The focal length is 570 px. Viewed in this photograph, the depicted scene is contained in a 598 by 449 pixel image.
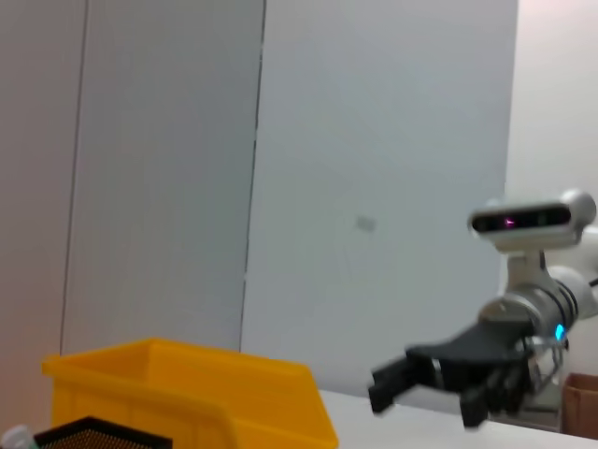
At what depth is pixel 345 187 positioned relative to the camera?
91.7cm

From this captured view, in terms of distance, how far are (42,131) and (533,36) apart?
2408mm

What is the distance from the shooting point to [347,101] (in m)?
0.917

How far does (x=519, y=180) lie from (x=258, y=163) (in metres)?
1.820

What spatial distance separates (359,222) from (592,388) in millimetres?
2143

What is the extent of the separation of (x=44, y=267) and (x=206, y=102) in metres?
0.357

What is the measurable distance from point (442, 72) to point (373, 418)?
516 millimetres

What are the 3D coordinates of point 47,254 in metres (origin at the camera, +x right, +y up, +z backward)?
(-0.241, -0.027, -0.564)

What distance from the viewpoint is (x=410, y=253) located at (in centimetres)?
88.1

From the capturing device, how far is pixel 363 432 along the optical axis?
707 mm

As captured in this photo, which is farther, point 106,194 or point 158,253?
point 158,253

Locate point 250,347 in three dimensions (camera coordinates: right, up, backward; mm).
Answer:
(-71, -203, -962)

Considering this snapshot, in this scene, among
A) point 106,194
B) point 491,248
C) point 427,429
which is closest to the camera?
point 106,194

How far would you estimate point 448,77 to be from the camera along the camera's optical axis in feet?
2.845

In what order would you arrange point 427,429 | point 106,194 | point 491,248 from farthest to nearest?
point 491,248
point 427,429
point 106,194

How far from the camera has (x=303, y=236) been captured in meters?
0.938

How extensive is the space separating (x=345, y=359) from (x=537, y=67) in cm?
202.3

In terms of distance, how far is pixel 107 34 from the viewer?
622 millimetres

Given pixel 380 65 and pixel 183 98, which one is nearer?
pixel 183 98

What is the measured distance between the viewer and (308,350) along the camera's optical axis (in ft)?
3.052

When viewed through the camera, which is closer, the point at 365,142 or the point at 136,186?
the point at 136,186

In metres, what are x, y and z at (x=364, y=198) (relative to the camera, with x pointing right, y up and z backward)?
(0.115, 0.046, -0.906)

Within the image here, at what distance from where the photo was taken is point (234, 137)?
90.1cm
